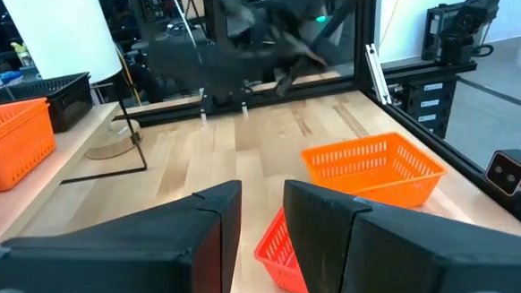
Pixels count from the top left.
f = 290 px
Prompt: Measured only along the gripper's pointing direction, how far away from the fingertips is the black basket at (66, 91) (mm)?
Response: The black basket at (66, 91) is 312 millimeters ahead.

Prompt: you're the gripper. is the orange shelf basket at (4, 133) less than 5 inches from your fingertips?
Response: No

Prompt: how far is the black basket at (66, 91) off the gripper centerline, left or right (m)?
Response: Should be 0.253 meters to the left.

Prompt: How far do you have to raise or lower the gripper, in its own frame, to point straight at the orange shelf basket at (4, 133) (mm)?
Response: You'd move 32 millimeters down.

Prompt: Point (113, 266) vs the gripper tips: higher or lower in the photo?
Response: Point (113, 266) is lower in the photo.

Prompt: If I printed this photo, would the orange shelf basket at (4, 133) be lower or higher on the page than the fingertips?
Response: The orange shelf basket at (4, 133) is higher in the photo.

